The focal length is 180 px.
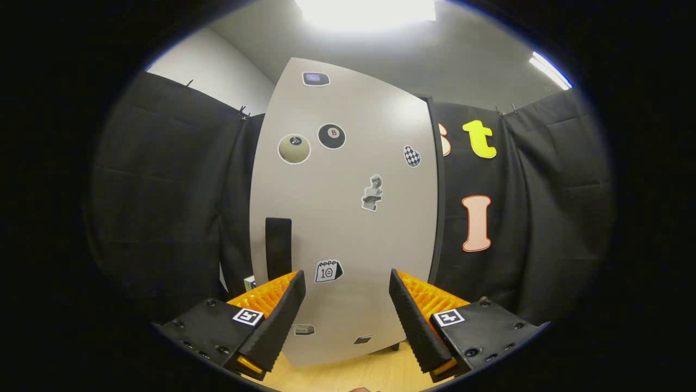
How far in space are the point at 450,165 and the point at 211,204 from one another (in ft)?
4.155

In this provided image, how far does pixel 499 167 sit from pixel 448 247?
0.540 meters

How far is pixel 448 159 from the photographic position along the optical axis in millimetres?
727

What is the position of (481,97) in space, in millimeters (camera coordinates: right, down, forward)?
(1400, -1311, 1190)

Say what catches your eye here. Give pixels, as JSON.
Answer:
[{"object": "dark handle", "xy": [278, 247]}, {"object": "shut shoe cabinet door", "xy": [348, 218]}]

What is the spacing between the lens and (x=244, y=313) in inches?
2.42

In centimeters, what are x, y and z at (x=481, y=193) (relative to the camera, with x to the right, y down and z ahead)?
(60.3, -5.4, 67.6)

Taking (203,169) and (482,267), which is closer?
(482,267)

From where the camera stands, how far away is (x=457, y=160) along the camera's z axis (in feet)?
2.354

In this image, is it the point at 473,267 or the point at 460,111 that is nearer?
the point at 473,267

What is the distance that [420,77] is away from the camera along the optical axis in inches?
53.70

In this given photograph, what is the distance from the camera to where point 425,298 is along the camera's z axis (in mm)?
95

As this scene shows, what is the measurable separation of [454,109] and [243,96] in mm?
1870

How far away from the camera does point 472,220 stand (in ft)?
2.208

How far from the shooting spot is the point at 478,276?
2.045 ft

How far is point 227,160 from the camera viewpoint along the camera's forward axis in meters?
0.887

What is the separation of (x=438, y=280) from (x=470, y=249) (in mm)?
218

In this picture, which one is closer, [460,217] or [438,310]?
[438,310]
